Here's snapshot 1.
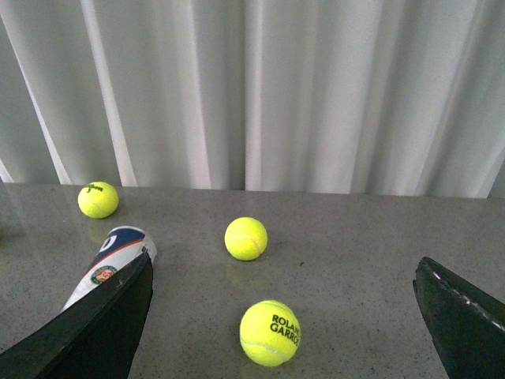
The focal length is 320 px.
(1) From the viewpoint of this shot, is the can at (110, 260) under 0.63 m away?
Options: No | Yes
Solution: Yes
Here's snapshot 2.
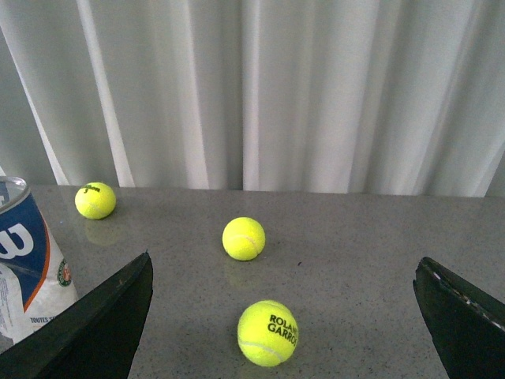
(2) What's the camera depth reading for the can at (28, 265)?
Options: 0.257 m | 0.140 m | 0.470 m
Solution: 0.257 m
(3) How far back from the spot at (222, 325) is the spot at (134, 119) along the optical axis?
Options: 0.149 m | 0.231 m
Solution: 0.231 m
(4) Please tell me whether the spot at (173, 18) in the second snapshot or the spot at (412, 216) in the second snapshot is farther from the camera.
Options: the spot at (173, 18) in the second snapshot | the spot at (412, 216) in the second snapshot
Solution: the spot at (412, 216) in the second snapshot
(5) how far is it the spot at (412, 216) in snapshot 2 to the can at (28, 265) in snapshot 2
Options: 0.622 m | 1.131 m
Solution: 0.622 m
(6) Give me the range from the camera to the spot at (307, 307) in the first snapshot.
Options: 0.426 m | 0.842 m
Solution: 0.426 m
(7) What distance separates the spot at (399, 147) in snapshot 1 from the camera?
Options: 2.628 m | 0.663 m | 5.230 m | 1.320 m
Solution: 0.663 m
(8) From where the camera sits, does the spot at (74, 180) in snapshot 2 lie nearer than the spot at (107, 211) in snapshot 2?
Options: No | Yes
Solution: No
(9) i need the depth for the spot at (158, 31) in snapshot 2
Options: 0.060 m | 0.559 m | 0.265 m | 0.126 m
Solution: 0.559 m
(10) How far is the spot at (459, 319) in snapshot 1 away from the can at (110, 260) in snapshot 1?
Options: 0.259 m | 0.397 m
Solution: 0.397 m
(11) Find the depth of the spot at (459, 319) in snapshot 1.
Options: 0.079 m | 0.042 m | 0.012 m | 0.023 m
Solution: 0.079 m
